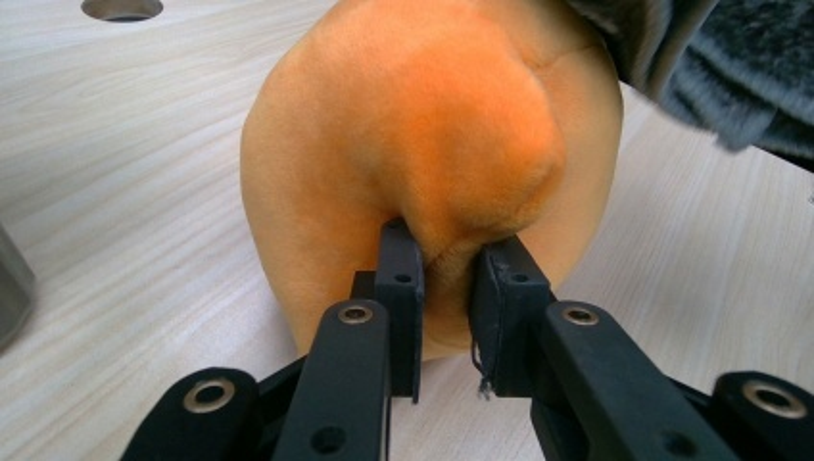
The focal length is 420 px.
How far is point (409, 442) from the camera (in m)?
0.140
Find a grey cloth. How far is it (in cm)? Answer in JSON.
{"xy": [717, 56], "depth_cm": 11.5}
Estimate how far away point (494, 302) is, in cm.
8.0
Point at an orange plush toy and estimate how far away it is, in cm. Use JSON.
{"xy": [436, 114], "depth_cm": 8.4}
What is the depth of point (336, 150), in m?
0.094
